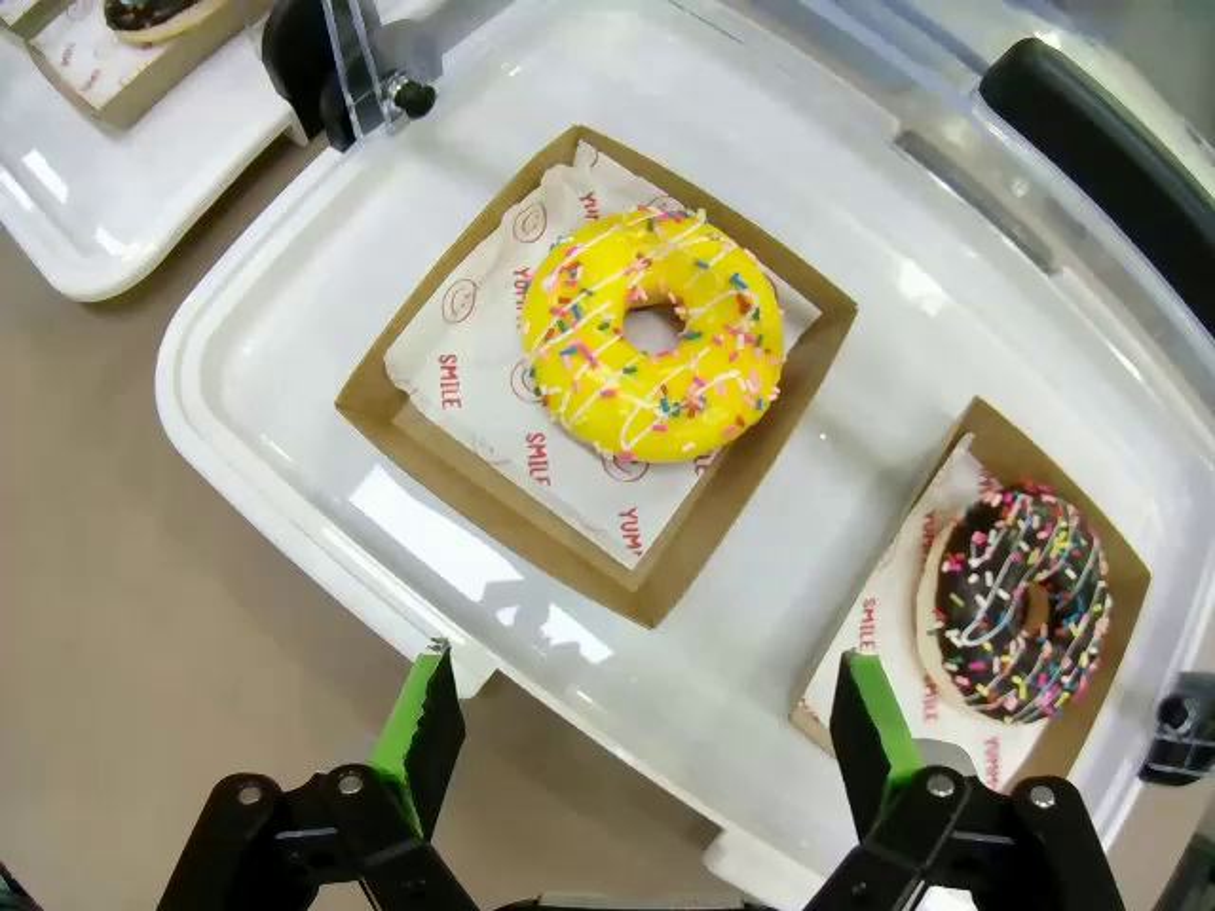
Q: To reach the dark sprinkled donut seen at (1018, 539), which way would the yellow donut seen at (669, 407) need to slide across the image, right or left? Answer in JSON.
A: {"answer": "right"}
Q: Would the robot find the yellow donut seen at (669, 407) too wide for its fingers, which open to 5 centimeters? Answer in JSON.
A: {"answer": true}
